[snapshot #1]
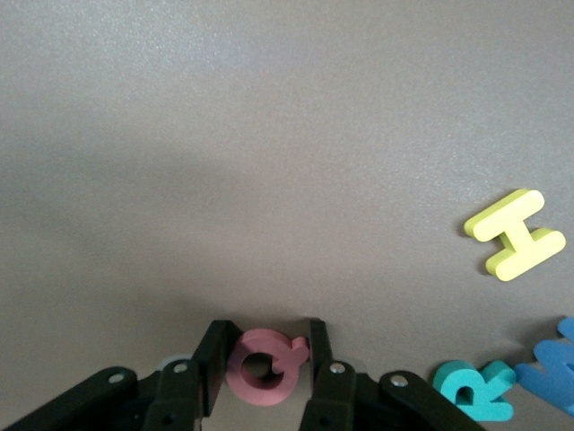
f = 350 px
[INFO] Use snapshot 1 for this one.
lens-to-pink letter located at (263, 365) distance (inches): 6.2
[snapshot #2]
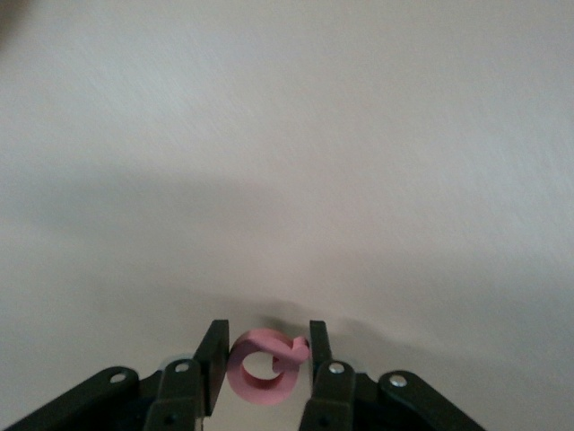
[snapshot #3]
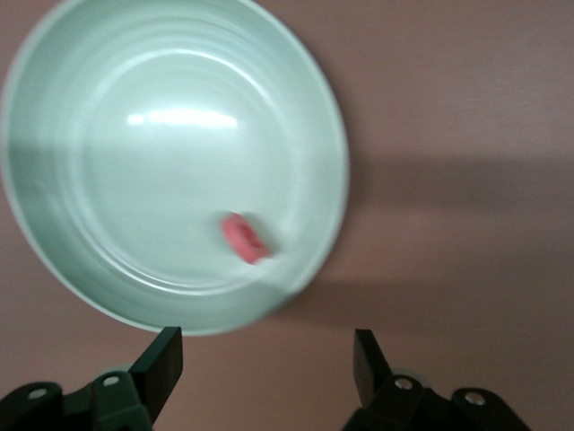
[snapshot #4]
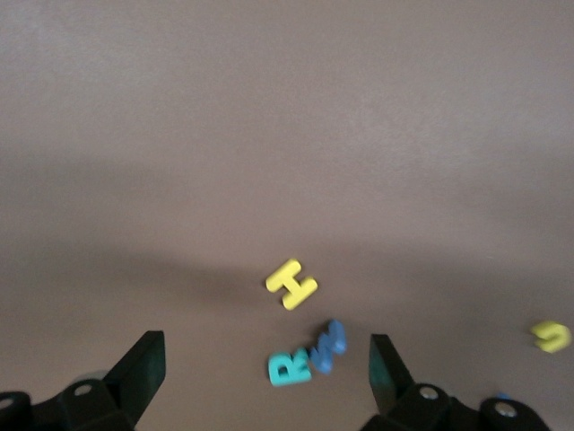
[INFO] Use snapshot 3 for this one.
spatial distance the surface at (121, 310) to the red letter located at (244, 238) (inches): 3.6
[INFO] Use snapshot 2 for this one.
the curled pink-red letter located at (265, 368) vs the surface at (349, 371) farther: curled pink-red letter located at (265, 368)
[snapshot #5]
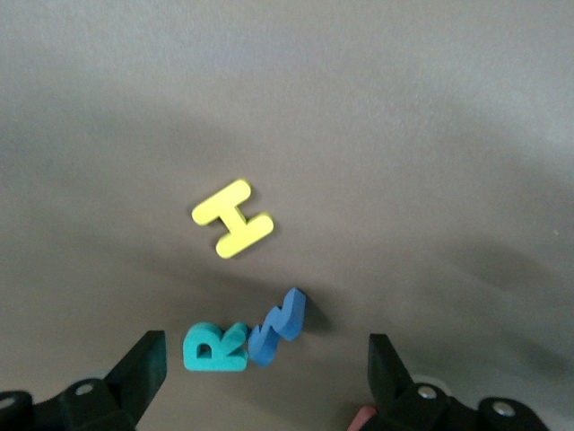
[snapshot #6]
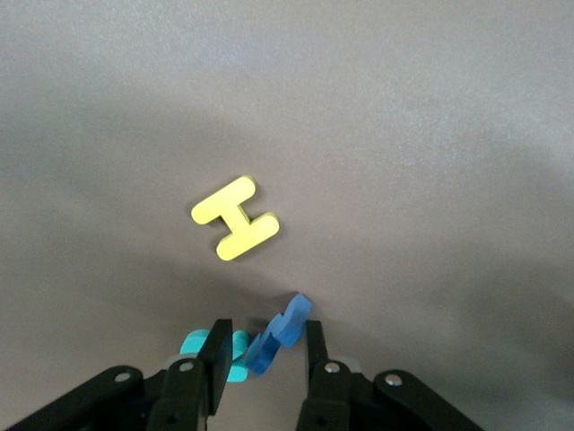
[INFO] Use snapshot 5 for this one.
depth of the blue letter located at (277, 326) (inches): 6.4
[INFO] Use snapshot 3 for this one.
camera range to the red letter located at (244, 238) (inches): 8.3
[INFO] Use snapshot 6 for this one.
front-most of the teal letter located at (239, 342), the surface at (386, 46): surface at (386, 46)
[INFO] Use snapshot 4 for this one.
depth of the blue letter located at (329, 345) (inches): 10.6
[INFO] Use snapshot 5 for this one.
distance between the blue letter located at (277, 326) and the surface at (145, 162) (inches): 4.0
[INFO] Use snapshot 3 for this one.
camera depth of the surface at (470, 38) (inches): 7.3
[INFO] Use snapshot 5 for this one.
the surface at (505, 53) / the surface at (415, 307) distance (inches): 5.2
